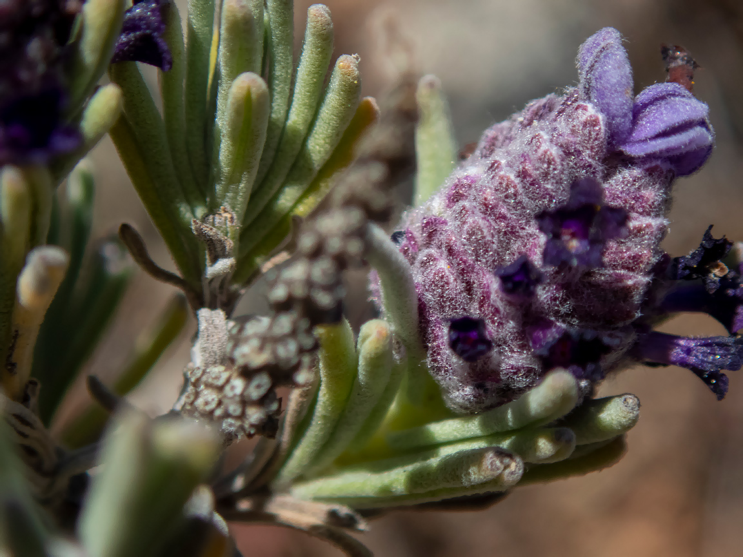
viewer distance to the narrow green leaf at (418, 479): 5.0 centimetres
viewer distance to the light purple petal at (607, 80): 4.7 centimetres
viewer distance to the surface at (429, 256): 4.8 centimetres
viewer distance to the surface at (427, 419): 5.4 centimetres
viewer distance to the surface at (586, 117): 4.7 centimetres
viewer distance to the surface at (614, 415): 4.7 centimetres
